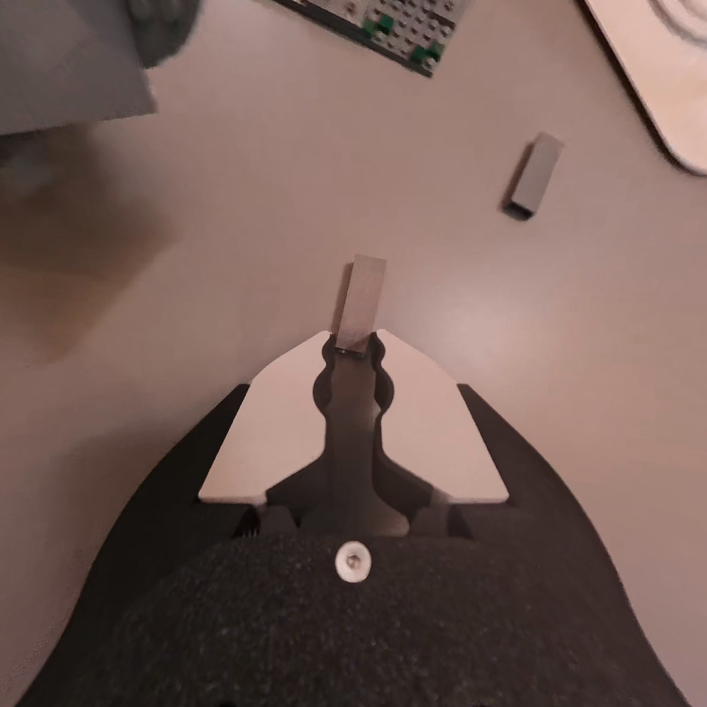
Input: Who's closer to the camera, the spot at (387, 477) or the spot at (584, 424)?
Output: the spot at (387, 477)
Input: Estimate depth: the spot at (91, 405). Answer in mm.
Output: 136 mm
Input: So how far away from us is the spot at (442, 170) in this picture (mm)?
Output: 168 mm
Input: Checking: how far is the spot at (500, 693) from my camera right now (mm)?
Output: 37 mm
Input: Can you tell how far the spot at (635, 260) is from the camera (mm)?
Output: 172 mm
